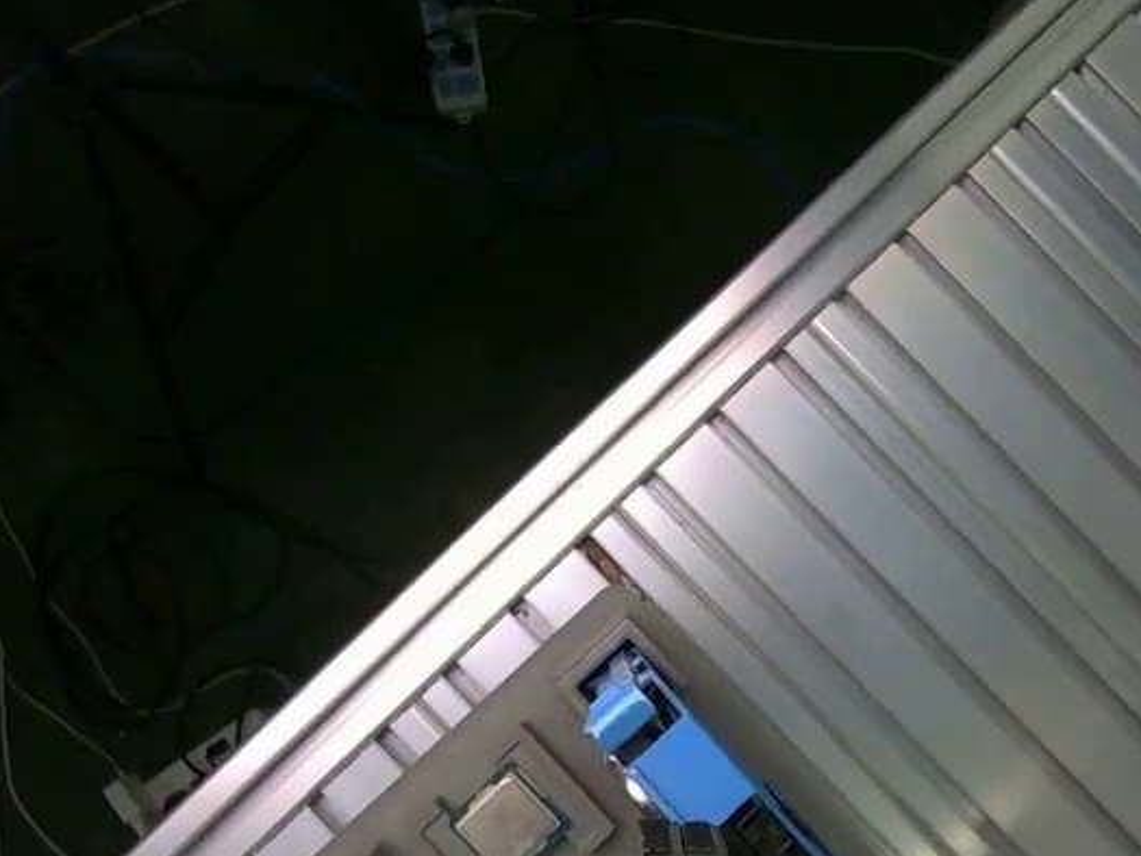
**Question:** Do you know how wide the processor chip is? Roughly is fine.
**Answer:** 3 centimeters.

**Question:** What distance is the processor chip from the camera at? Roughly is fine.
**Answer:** 34 centimeters.

